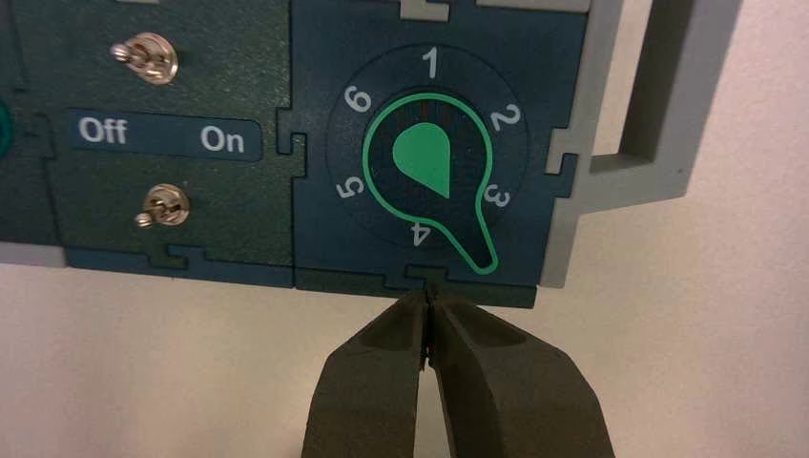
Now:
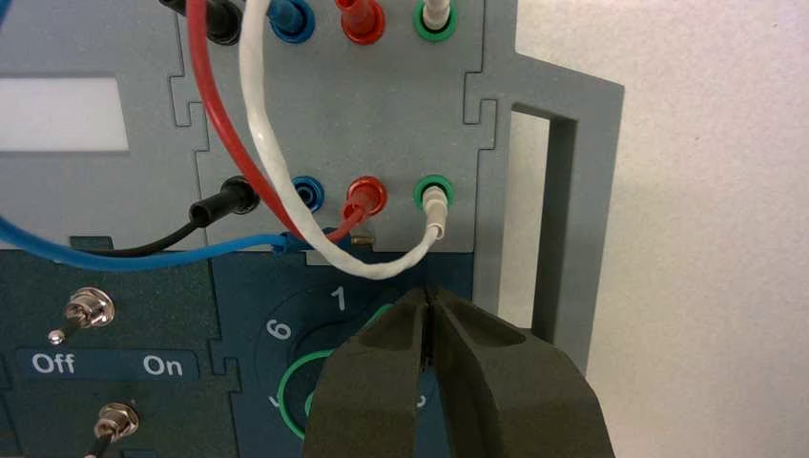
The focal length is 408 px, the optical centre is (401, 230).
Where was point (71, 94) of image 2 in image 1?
out of view
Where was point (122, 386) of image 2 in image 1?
[175, 164]
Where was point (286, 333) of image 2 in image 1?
[366, 104]
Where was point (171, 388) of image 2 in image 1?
[228, 169]
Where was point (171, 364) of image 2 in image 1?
[232, 139]
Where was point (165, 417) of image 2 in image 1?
[218, 205]
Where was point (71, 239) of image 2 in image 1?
out of view
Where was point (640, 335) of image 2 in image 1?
[705, 214]
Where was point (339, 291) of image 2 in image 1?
[431, 53]
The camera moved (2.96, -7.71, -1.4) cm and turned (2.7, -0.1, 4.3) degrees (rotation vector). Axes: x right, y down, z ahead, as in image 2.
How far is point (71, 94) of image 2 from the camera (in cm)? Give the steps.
In image 1: out of view, so can't triangulate
Depth by eye ≈ 13.9 cm
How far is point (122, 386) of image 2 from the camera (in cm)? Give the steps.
In image 1: (175, 164)
Lens distortion: small
Corrected for the turn = (175, 164) rotated by (-2.7, 0.1, -4.3) degrees = (174, 201)
Parallax in y = 201 − 386 = -185 px
Pixels from centre = 201 − 230 = -29 px
Depth = (focal length × move down − pixels from centre × move ahead) ÷ parallax = (408 × (-7.71) − (-29) × (-1.4)) ÷ (-185) = (-3145.68 − 40.6) ÷ (-185) = -3186.28 ÷ (-185) = 17.2 cm
